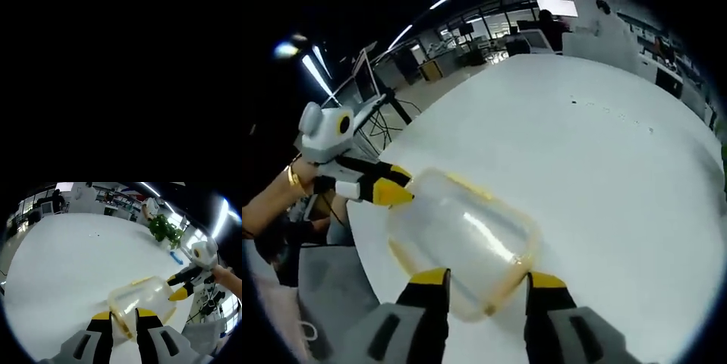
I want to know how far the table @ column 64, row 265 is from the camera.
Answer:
197 millimetres
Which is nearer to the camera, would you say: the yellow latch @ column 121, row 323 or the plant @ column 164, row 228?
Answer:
the yellow latch
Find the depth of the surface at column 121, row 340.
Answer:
135 millimetres
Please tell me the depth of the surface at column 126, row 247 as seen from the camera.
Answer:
397 millimetres
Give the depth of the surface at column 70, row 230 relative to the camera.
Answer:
325 millimetres
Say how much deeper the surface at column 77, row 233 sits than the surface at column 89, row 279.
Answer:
122 millimetres
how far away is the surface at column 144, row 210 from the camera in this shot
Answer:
1025 millimetres
